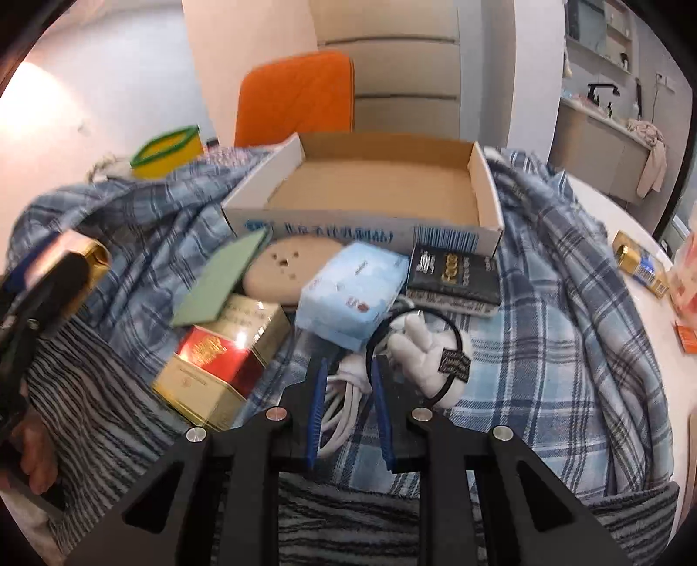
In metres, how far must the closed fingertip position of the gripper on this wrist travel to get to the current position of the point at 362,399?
0.023

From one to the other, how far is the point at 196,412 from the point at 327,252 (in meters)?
0.141

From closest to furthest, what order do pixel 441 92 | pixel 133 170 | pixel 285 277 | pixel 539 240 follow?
pixel 285 277 → pixel 539 240 → pixel 133 170 → pixel 441 92

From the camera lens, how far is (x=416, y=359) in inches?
5.18

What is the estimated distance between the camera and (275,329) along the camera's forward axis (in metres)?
0.159

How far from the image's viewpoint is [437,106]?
0.795 meters

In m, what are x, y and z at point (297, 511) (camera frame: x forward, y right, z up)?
(0.099, -0.025, -0.109)

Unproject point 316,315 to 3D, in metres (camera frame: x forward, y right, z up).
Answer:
(0.142, -0.017, -0.011)

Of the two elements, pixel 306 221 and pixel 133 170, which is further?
pixel 133 170

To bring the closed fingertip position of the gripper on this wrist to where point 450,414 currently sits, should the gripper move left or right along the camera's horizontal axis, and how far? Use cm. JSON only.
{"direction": "right", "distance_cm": 5.5}

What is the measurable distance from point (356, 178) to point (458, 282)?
7.82 inches

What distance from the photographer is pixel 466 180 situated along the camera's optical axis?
0.280 metres

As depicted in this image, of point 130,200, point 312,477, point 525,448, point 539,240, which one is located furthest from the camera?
point 130,200

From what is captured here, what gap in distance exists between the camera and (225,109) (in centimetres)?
130.7

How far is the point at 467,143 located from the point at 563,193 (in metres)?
0.149

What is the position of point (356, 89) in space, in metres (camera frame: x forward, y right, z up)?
(0.799, 0.031, 0.773)

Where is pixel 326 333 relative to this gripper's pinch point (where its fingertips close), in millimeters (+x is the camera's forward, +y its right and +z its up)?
(11, -13, 16)

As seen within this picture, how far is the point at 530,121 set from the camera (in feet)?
2.523

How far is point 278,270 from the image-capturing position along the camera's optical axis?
18.8cm

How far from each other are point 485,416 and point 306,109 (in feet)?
1.863

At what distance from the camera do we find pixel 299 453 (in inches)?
2.49

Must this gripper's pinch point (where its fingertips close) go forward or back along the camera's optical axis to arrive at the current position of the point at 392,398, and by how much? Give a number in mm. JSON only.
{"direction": "back", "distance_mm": 42}

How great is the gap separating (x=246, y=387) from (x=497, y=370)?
0.493 feet

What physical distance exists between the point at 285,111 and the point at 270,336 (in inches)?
21.17

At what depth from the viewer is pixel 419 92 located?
76.3 centimetres

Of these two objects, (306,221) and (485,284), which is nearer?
(485,284)

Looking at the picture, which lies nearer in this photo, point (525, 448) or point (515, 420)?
point (525, 448)
